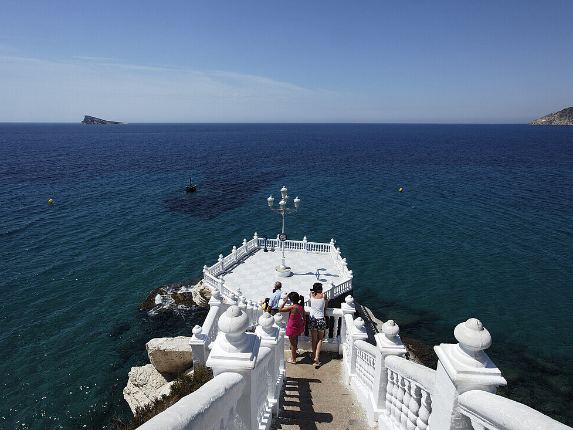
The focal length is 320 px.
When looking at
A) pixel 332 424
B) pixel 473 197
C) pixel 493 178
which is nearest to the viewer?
pixel 332 424

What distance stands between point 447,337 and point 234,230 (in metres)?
18.6

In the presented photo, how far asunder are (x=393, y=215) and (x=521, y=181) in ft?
93.1

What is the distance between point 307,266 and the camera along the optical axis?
17.9 meters

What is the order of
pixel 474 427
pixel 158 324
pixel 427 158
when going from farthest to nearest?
pixel 427 158 → pixel 158 324 → pixel 474 427

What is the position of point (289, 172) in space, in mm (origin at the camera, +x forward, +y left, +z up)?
(56952, -439, 7675)

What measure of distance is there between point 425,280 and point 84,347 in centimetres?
2044

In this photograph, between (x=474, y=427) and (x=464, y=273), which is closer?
(x=474, y=427)

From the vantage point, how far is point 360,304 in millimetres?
19487

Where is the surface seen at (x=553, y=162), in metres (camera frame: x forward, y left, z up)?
(68.36, -55.18, 10.95)

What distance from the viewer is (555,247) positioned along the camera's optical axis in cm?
2584

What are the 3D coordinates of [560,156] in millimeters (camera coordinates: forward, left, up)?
(77008, -63875, 13553)

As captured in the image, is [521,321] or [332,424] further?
[521,321]

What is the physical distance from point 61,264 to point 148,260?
578 cm

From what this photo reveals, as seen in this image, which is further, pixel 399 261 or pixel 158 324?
pixel 399 261

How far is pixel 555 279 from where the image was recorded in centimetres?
2159

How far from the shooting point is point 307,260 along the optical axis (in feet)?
61.1

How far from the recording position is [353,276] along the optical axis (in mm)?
22262

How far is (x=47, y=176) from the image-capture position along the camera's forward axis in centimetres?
4688

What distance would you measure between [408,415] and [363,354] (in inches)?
94.0

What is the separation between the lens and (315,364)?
8.73 metres

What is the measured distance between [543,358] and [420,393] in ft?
53.1

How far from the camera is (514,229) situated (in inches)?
1169
